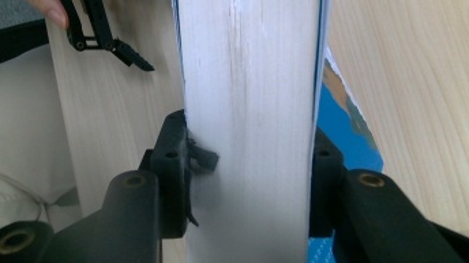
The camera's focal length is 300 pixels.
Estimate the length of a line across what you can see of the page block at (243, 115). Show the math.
True span ≈ 3.5 cm
Endpoints: (186, 115), (316, 115)
Apparent span = 316 - 186 = 130 px
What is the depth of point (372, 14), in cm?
30.5
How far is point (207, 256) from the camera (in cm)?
8.8
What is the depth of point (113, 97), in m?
0.291
